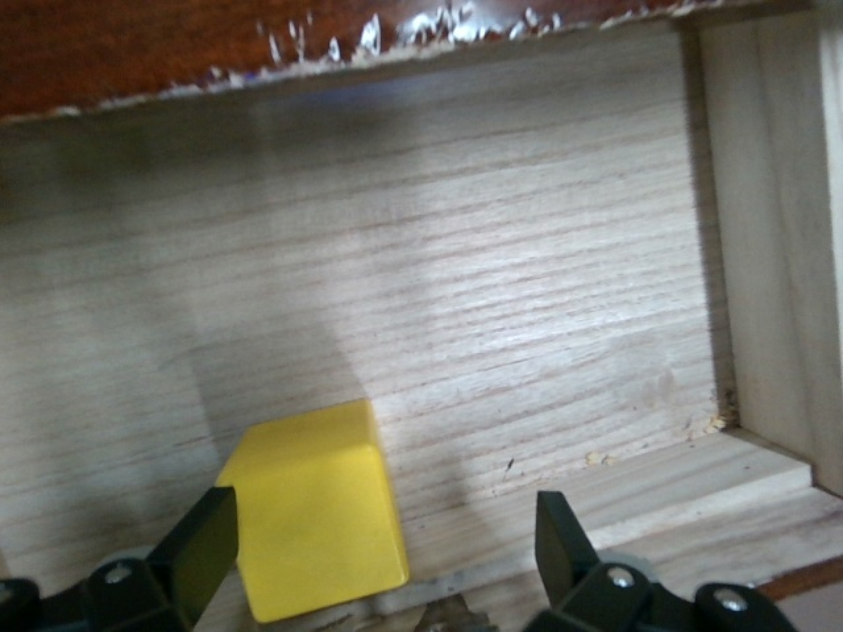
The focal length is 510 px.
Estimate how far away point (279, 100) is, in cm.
17.6
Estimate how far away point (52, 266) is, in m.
0.17
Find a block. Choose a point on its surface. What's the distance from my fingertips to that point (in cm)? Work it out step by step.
Where the fingertips would meet: pixel (391, 503), depth ≈ 16.4 cm
Block: pixel (308, 477), depth ≈ 14.7 cm
Ahead = object depth - fingertip depth = 14.7 - 16.4 = -1.7 cm
Right of the fingertips ≈ -2.3 cm
Down from the fingertips ≈ -1.4 cm
Total distance = √(ahead² + right² + down²) = √((-1.7)² + (-2.3)² + (-1.4)²) = 3.2 cm
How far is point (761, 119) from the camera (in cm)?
17.6
